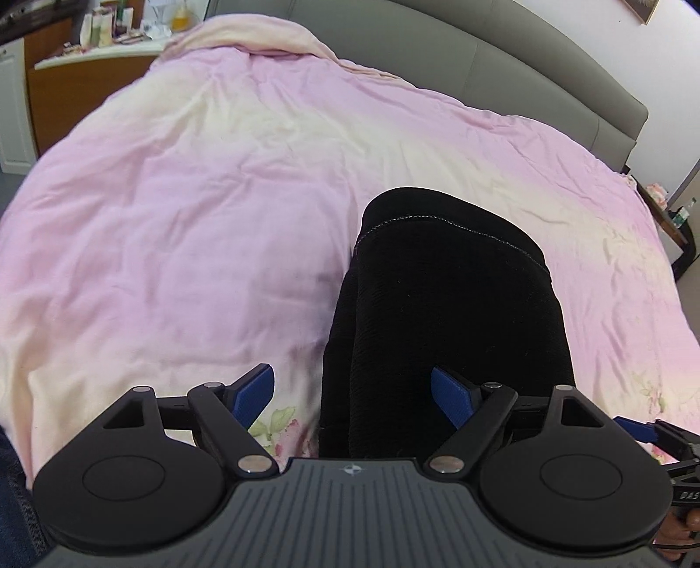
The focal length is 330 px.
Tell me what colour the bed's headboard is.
The headboard is grey.

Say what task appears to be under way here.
Someone seems to be folding a black garment on a bed using hand-held grippers.

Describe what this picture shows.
A black gripper with blue-tipped fingers is in front of a folded black piece of fabric lying on a bed with pink and cream bedding, with part of another gripper held in a hand at the right edge.

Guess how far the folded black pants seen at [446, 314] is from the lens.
16.9 centimeters.

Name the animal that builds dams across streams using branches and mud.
The beaver

